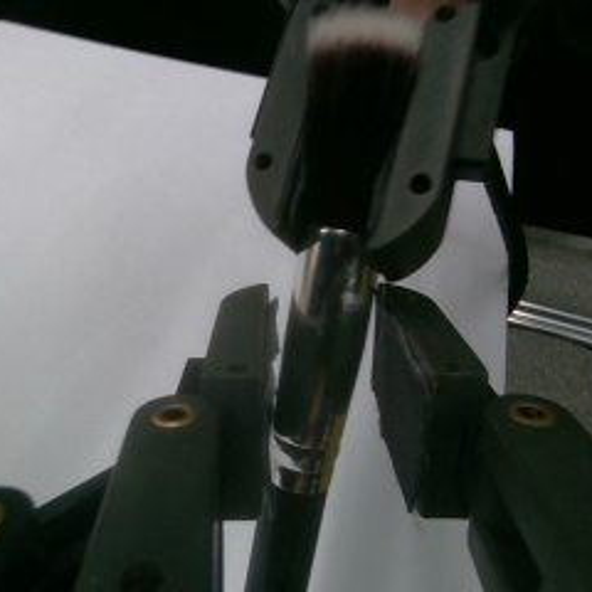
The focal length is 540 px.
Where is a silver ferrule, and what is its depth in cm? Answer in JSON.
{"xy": [326, 324], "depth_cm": 8.0}
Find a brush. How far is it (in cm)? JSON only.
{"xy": [363, 38], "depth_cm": 8.2}
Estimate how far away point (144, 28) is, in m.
0.999
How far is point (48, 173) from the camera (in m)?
0.342
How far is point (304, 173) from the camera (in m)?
0.088
